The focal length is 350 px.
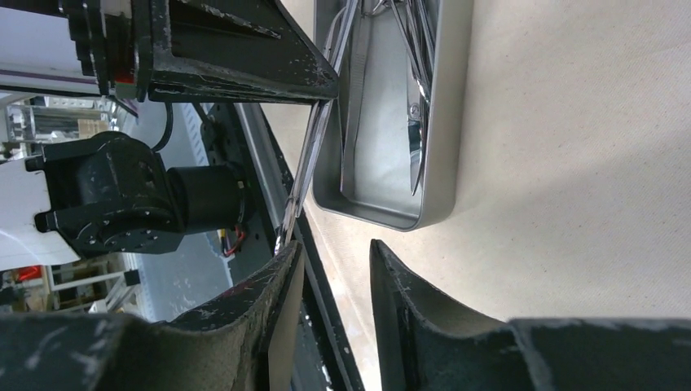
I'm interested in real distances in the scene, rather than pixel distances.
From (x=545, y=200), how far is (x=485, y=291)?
0.06m

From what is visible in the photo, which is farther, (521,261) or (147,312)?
(147,312)

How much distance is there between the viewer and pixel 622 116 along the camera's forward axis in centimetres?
13.2

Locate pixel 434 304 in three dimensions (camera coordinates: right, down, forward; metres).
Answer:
(0.021, 0.025, 0.082)

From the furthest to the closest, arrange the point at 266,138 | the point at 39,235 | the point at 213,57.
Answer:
the point at 266,138 > the point at 39,235 > the point at 213,57

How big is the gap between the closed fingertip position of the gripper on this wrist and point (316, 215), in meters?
0.12

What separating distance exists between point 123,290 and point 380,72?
0.72 meters

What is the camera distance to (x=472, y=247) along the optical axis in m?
0.18

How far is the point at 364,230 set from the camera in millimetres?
236

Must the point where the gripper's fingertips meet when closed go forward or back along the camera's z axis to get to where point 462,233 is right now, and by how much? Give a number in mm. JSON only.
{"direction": "forward", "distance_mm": 36}

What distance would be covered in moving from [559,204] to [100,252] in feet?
1.00

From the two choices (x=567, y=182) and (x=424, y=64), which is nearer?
(x=567, y=182)

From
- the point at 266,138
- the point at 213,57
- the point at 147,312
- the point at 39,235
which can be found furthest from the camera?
the point at 147,312

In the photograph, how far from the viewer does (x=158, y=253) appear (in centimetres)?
29.5

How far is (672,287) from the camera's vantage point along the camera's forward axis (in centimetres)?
12.7

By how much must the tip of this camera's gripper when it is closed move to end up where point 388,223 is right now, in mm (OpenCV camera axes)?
(28, -6, 50)

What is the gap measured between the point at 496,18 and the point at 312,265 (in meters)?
0.21

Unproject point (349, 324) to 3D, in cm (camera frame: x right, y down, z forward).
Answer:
(0.3, 9.5, 26.5)

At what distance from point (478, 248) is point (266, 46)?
0.14 m

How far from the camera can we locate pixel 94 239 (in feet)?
0.81

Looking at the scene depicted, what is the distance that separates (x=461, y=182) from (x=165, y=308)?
56.4 centimetres

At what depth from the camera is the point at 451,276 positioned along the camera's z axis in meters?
0.19

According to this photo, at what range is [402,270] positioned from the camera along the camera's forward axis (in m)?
0.11

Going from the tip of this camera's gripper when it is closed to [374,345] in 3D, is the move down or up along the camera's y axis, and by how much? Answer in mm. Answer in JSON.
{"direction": "down", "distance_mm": 80}

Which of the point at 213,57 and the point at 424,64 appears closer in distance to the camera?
the point at 213,57

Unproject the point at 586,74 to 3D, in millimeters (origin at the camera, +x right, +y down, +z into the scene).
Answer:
(95, -49, 138)

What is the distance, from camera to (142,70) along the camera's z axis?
0.11 m
